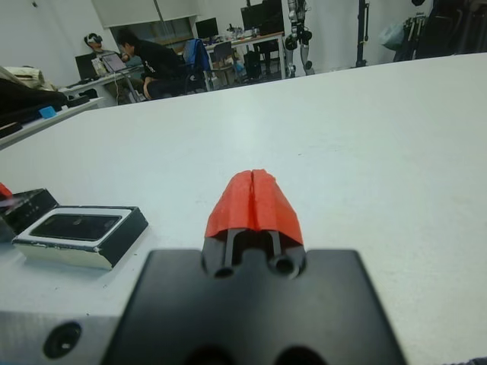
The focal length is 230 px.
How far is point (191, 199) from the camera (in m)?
0.233
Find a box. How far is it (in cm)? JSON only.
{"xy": [65, 249], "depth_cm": 17.1}
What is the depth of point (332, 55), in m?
2.698
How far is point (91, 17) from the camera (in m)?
2.594
